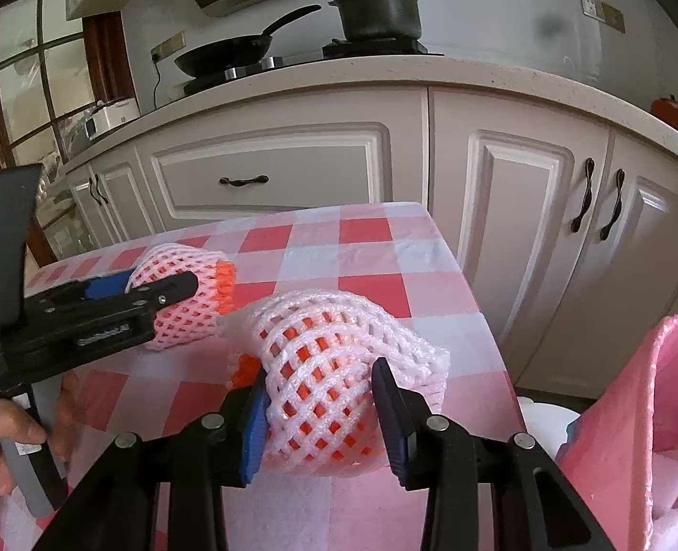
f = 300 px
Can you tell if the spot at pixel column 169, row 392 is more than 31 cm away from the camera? no
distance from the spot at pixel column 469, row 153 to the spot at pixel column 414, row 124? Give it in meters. 0.094 m
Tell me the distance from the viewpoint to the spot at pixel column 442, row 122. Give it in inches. 14.9 in
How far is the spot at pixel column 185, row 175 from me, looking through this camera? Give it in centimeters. 62.9 cm
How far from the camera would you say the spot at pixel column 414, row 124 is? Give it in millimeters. 395 mm
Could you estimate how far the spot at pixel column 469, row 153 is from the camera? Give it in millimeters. 390 mm
